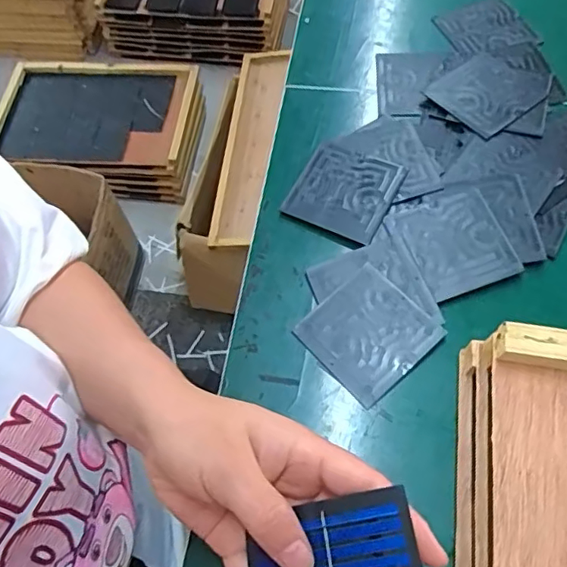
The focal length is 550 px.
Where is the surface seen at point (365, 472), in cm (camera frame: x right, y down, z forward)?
(3.9, 8.9, 26.0)

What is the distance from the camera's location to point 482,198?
43.4 centimetres

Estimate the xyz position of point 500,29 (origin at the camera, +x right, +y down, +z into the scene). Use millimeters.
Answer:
(213, -249, 538)

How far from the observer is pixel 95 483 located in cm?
31.9

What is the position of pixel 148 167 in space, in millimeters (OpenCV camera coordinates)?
(-306, -263, 1257)

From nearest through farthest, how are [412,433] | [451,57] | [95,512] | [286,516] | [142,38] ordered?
[286,516]
[95,512]
[412,433]
[451,57]
[142,38]

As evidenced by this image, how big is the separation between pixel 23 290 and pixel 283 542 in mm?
241

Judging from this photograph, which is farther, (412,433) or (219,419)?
(412,433)

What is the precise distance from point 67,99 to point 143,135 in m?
0.234

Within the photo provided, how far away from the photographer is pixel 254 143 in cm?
114.3

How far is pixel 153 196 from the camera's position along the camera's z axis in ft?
4.376

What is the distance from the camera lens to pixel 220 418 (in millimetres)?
274

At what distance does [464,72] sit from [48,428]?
44.9 cm

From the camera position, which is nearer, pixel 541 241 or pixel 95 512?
pixel 95 512

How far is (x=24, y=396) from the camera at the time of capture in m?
0.283

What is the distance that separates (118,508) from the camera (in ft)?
1.116

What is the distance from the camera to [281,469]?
0.266m

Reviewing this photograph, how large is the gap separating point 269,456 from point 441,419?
0.499 ft

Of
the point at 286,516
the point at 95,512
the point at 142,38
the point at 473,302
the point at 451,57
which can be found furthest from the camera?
the point at 142,38

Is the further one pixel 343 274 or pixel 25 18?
pixel 25 18

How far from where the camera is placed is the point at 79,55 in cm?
153.7

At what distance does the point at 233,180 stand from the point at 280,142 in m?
0.584

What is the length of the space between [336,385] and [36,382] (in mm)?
192
